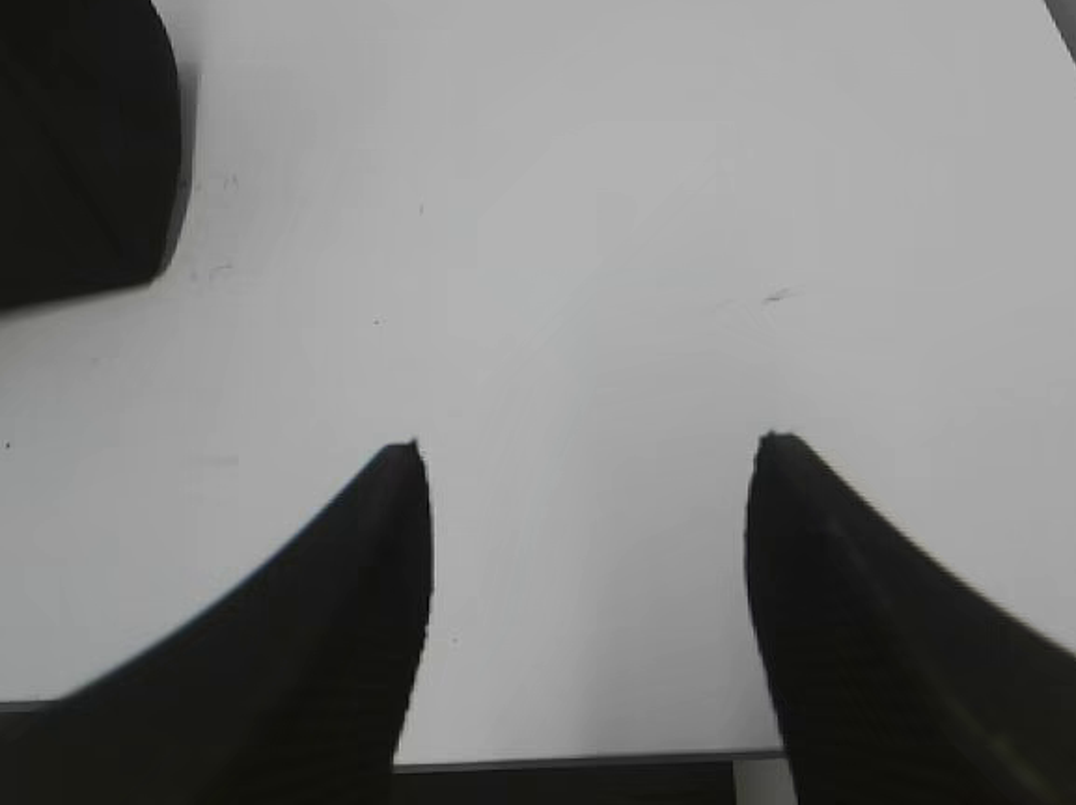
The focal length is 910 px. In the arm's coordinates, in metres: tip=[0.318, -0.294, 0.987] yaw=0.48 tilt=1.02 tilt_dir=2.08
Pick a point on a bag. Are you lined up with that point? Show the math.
Bag: at (75, 116)
Spot straight below the gripper: (612, 769)
Gap right in the image ≈ -0.200 m
Gap up in the image ≈ 0.224 m
Image right, in the arm's axes = (cos(yaw), sin(yaw)) = (cos(0.48), sin(0.48)) = (0.887, 0.462)
Image up, in the arm's axes = (-sin(yaw), cos(yaw)) = (-0.462, 0.887)
Move = gap right · image right + gap up · image up = -0.200 · (0.887, 0.462) + 0.224 · (-0.462, 0.887) = (-0.281, 0.106) m
Goal = tip + move = (0.318, -0.294) + (-0.281, 0.106) = (0.037, -0.188) m
Distance to move = √((-0.281)² + 0.106²) = 0.300 m
Lined up (within 0.02 m)? 0.300 ≥ 0.02, so no
